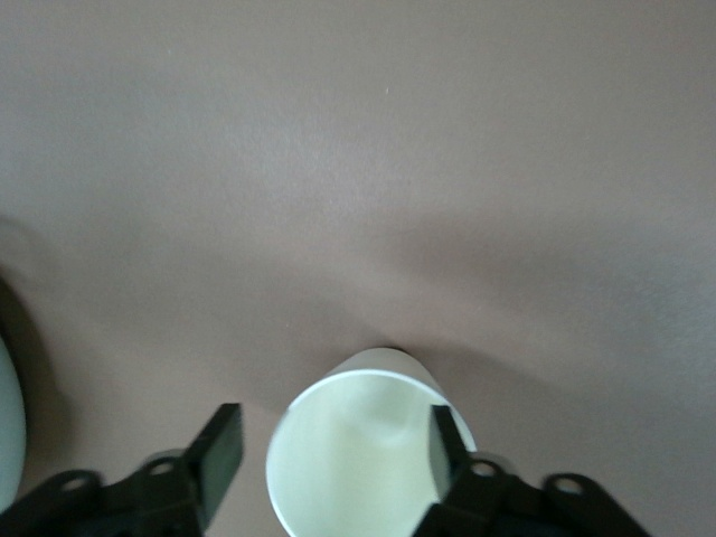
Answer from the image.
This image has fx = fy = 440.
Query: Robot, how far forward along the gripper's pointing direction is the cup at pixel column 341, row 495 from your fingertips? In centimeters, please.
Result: 3.1
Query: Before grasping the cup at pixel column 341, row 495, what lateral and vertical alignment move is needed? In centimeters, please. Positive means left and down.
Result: [-0.1, 4.3]
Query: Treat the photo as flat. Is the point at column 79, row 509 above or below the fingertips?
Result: below
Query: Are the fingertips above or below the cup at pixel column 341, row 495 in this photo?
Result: above
